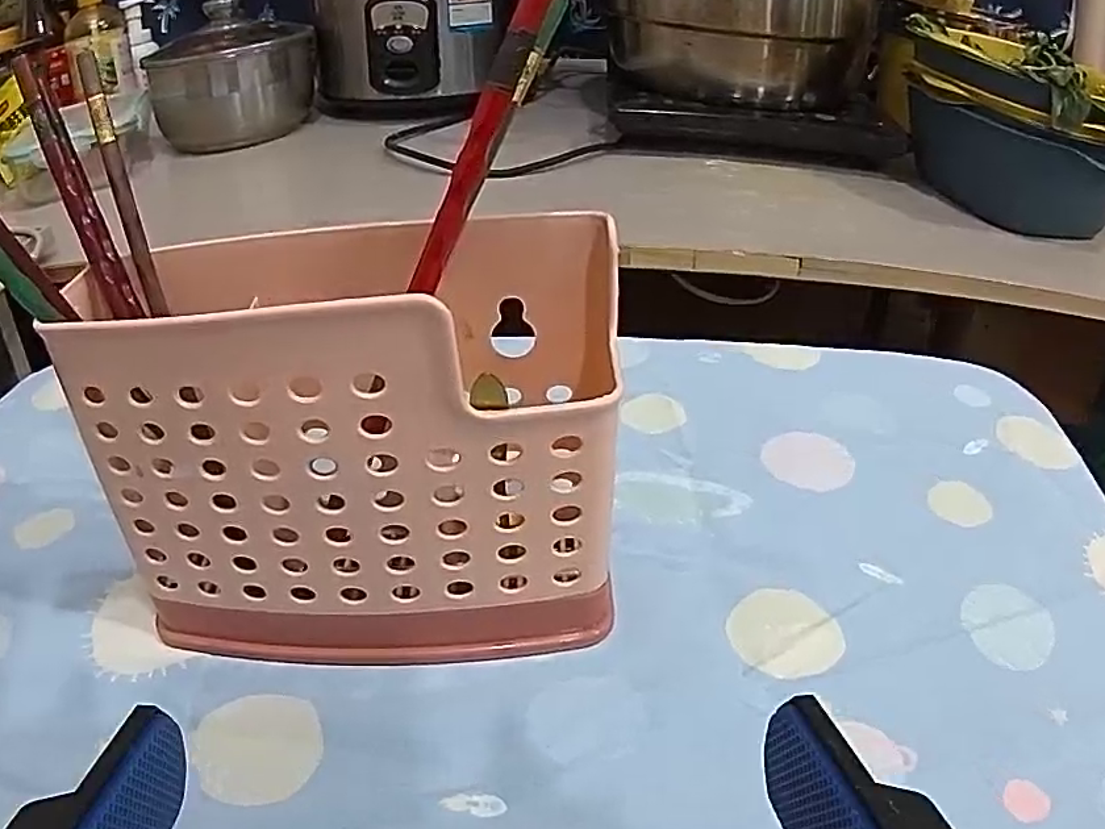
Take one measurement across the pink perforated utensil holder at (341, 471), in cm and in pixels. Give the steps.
Real span: about 16.1 cm
Edges: (324, 227), (352, 662)
Span in pixels = sqrt((352 - 324)^2 + (662 - 227)^2) = 436 px
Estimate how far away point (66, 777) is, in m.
0.27
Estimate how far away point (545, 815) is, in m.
0.25
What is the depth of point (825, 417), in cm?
40.8
